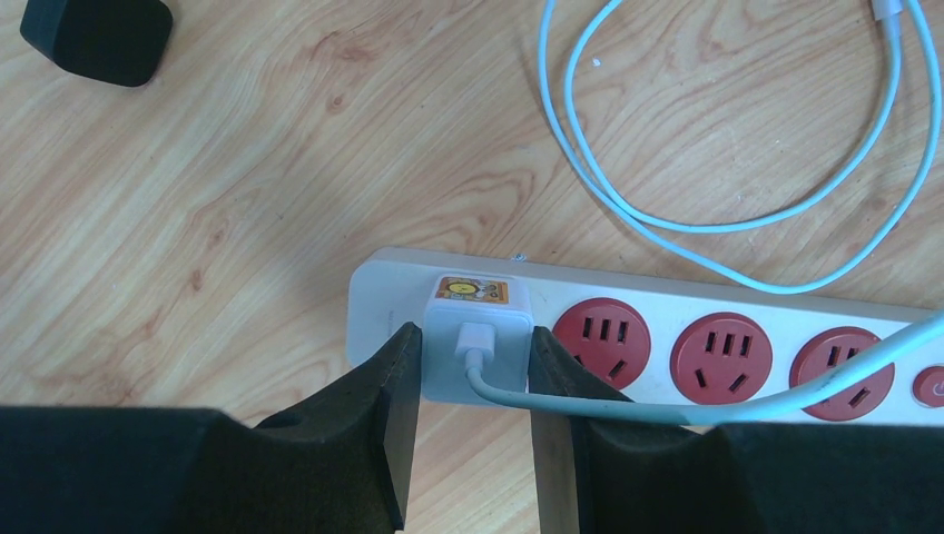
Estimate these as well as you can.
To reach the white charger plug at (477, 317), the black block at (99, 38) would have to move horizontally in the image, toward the right.
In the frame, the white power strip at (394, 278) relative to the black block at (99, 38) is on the right.
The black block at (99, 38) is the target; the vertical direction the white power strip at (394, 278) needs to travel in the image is up.
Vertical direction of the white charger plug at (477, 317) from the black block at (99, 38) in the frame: down
